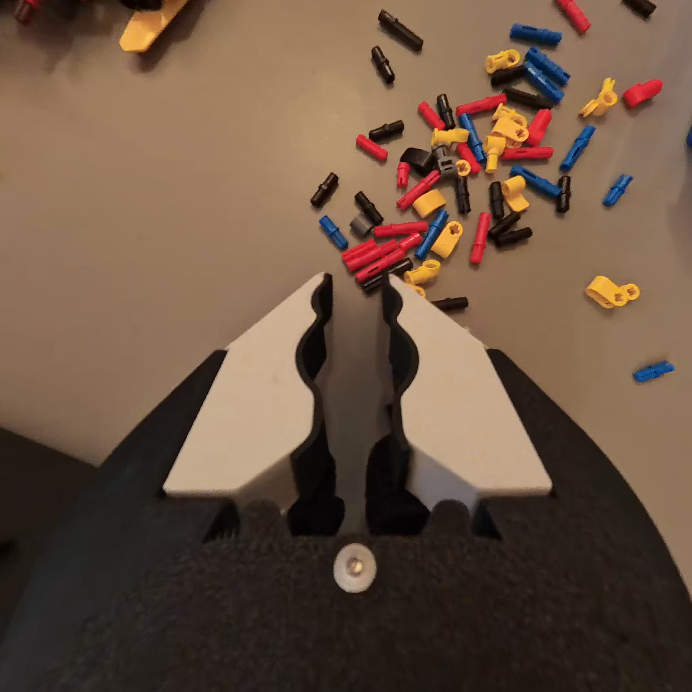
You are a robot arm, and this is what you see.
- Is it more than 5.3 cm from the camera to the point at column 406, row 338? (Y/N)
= Y
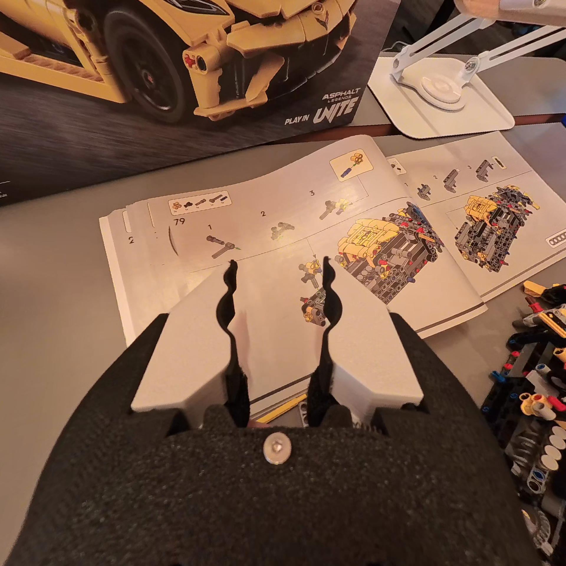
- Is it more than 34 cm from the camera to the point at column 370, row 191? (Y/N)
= N
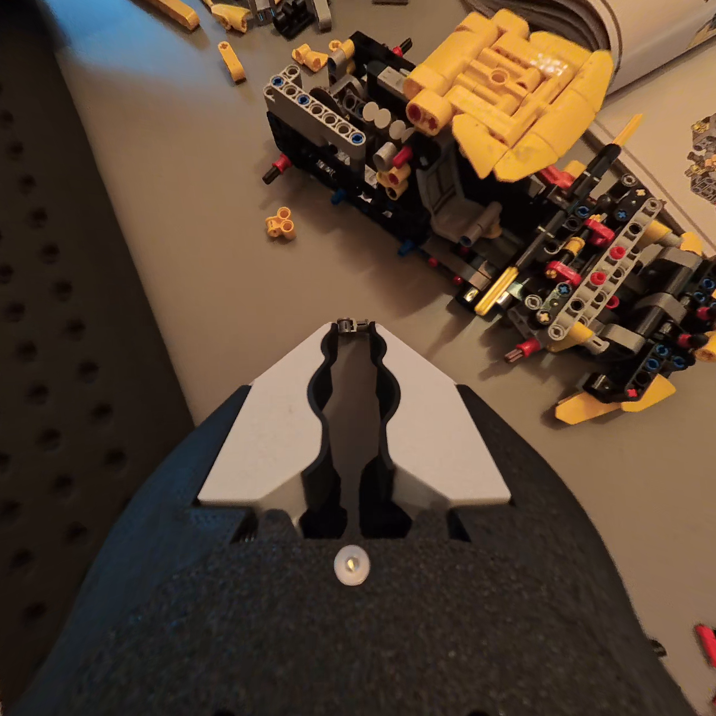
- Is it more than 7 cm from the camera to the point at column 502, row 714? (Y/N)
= N
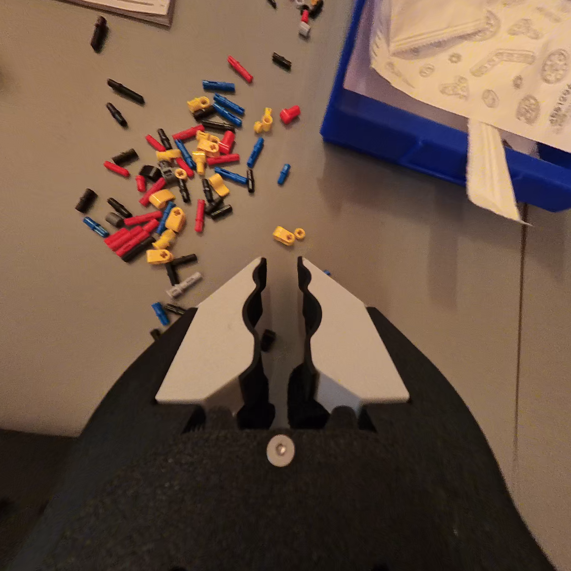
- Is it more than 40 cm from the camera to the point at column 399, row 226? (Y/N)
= N
